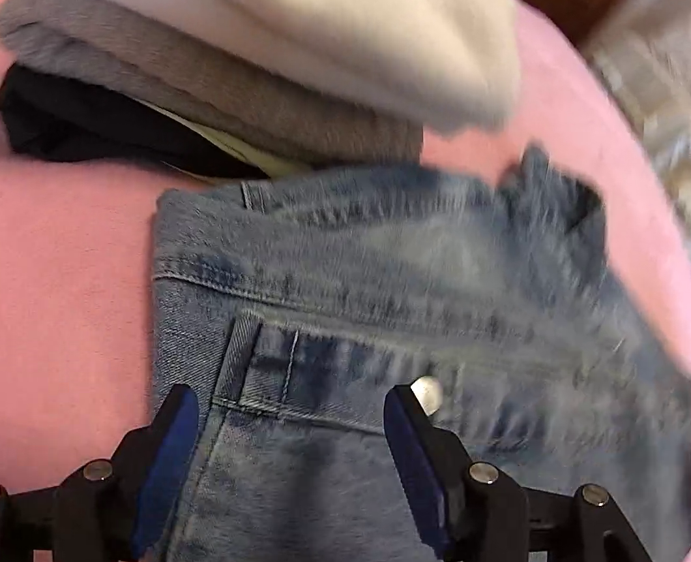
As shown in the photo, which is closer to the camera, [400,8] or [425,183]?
[400,8]

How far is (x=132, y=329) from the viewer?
0.14 m

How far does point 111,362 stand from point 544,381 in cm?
22.9

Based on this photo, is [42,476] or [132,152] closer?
[42,476]

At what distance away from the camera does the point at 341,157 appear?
191mm

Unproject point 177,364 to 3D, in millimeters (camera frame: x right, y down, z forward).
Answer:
(-62, 31, 139)

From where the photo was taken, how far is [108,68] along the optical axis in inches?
5.55

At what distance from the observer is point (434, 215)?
21.0 centimetres

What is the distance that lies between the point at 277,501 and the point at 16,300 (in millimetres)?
133

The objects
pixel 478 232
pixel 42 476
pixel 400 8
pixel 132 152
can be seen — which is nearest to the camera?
pixel 42 476

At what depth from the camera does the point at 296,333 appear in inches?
6.35

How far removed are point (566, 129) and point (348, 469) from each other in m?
0.55

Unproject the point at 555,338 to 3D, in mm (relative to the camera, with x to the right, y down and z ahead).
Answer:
(146, 37, 249)

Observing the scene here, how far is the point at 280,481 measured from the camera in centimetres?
13.4

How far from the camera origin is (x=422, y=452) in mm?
86

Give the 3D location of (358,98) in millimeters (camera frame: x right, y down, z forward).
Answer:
(8, -80, 164)

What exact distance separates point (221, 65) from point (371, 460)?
0.18m

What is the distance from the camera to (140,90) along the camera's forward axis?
15.3 centimetres

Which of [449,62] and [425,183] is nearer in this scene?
[449,62]

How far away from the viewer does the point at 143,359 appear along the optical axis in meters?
0.14

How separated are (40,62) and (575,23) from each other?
3.01 meters

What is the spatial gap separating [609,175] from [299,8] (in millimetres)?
570

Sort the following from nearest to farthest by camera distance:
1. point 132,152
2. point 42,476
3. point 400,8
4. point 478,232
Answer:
point 42,476 < point 400,8 < point 132,152 < point 478,232
